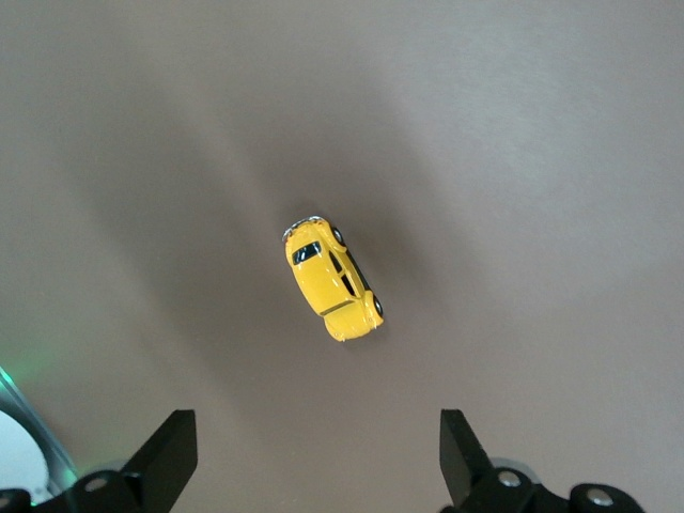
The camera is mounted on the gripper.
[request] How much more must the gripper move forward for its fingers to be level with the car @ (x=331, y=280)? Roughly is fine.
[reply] 16 centimeters along the approach axis.
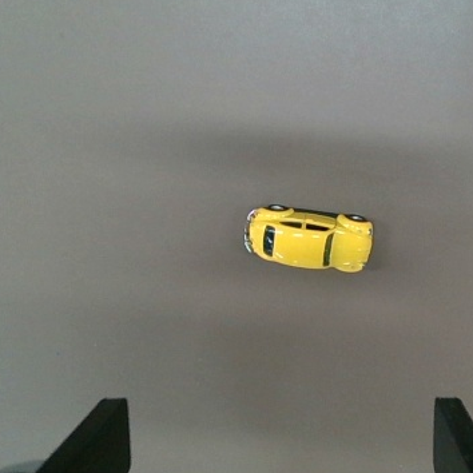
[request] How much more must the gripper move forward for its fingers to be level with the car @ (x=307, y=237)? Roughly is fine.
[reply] 26 centimeters along the approach axis.
